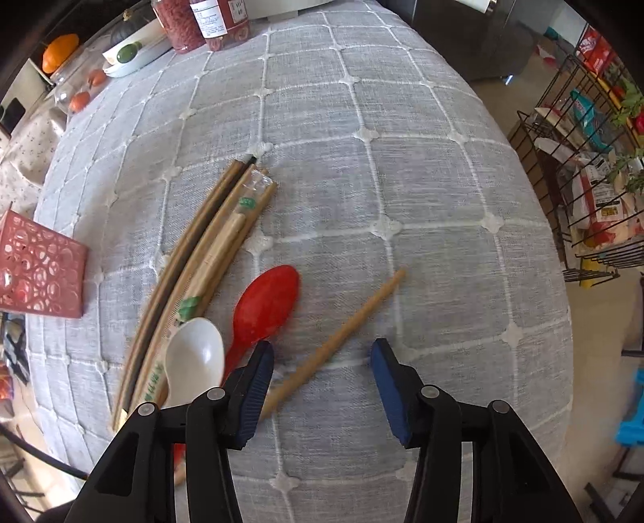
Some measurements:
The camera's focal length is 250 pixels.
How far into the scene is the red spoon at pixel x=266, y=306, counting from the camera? 119 mm
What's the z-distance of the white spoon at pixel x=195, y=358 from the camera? 116 mm
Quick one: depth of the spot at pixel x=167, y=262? 133 mm
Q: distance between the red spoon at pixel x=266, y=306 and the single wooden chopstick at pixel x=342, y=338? 41 mm
